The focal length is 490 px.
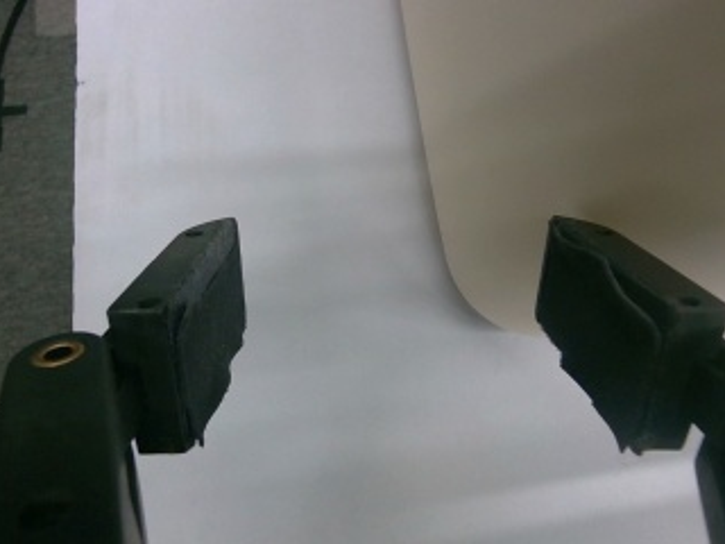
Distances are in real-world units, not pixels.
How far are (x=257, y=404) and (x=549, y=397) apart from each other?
4.12 inches

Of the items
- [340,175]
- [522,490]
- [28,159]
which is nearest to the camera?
[522,490]

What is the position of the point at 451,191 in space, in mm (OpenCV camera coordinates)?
(33, -29, 180)

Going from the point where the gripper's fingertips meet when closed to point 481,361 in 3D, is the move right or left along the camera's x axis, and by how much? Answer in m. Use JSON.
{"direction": "right", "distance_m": 0.040}

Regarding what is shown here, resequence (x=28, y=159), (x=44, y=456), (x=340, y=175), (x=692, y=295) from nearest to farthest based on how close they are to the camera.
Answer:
(x=44, y=456) → (x=692, y=295) → (x=340, y=175) → (x=28, y=159)

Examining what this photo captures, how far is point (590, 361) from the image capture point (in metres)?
0.091

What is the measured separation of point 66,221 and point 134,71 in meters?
0.726

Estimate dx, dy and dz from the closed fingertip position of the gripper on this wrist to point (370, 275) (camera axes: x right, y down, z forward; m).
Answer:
(-0.001, 0.006, 0.075)

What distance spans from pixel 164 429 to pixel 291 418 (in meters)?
0.091

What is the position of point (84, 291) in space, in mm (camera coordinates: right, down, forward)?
(-95, 7, 167)

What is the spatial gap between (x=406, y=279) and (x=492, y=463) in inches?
2.80

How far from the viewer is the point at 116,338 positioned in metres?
0.073

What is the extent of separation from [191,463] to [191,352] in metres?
0.096

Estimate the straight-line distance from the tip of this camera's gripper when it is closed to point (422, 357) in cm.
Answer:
8.0

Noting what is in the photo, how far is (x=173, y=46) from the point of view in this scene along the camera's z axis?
0.196 meters

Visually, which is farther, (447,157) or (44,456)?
(447,157)

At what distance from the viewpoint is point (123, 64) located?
0.628ft

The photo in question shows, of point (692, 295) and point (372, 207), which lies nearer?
point (692, 295)

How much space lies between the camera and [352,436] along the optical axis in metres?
0.167

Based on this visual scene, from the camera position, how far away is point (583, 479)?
0.570ft

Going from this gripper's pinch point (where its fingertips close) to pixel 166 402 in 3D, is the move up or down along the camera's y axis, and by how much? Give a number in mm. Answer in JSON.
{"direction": "down", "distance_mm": 25}

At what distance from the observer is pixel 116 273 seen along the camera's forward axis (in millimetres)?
170

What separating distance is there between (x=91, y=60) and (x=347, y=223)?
0.391 feet

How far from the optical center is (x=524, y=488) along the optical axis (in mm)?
170

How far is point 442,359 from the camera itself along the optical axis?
7.00 inches

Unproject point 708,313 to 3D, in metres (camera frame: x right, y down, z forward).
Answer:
(0.051, 0.006, 0.073)
